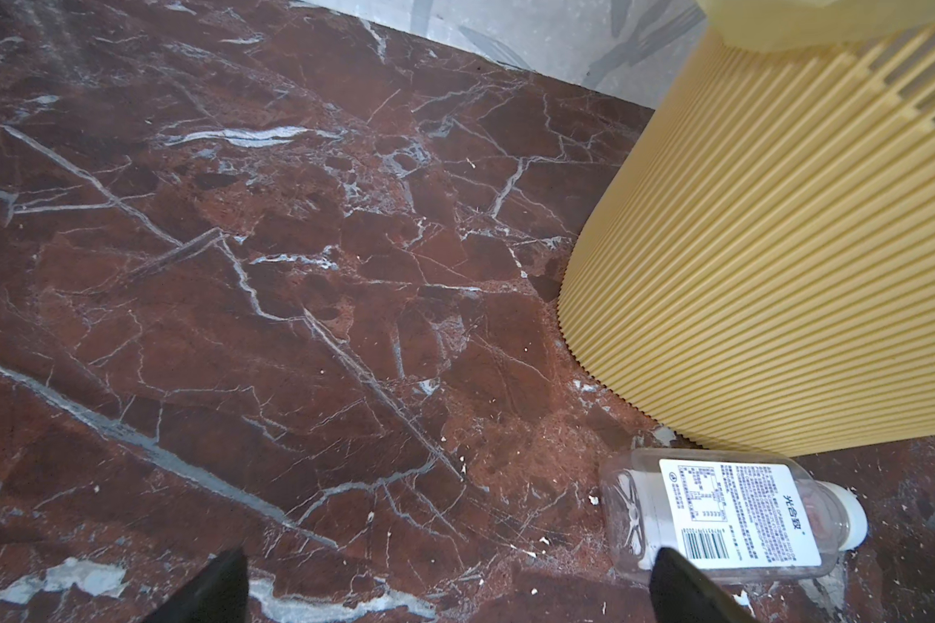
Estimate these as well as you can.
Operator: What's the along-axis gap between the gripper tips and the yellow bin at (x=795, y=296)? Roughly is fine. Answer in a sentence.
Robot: In the gripper's forward direction, the gap from the tips to the yellow bin at (x=795, y=296) measures 0.10 meters.
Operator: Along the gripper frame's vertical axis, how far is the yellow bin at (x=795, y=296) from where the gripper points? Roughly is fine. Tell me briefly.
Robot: Shift 0.03 meters up.
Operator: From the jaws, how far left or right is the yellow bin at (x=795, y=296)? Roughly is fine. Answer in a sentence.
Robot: The off-center distance of the yellow bin at (x=795, y=296) from the gripper centerline is 0.15 meters to the right.
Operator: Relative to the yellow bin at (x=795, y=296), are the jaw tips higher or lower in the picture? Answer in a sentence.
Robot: The jaw tips are lower in the picture.
